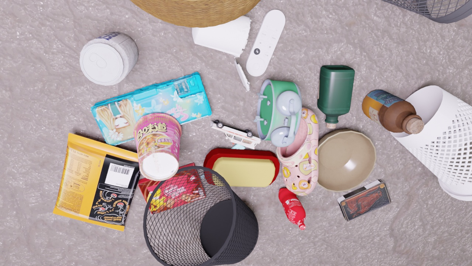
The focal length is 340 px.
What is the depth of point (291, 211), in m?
0.741
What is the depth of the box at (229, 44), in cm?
64.8
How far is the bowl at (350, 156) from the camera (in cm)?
78.1
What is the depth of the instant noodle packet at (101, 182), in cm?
73.3
